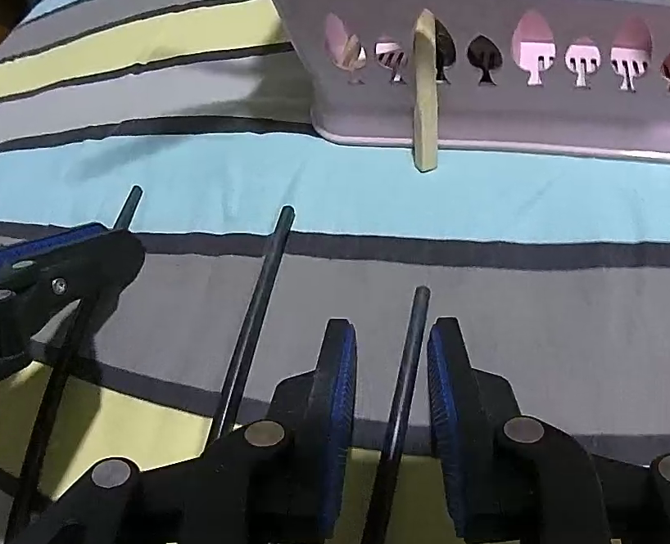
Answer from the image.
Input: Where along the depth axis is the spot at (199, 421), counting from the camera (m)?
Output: The camera is 0.135 m from the spot at (199, 421).
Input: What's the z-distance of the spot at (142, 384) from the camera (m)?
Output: Around 0.146 m.
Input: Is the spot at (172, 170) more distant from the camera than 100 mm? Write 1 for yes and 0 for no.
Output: 1
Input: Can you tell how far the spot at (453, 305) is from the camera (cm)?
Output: About 12.8 cm from the camera.
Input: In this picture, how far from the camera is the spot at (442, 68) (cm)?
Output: I'd estimate 13.4 cm.
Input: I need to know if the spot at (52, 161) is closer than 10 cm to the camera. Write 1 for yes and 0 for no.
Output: 0
